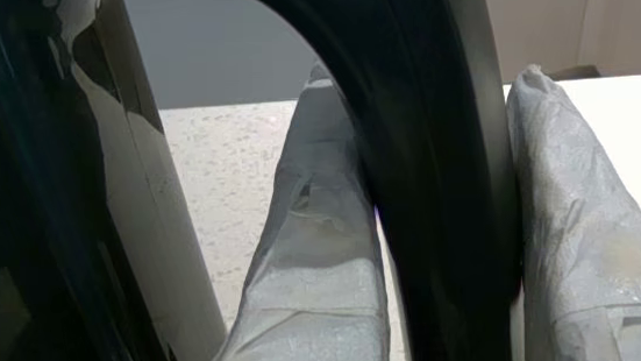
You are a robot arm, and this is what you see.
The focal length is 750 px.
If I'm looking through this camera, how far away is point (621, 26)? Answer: Roughly 1601 mm.
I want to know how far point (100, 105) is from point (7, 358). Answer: The distance is about 39 mm.
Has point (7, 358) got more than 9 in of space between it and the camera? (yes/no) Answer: No
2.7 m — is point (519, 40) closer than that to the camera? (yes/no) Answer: Yes
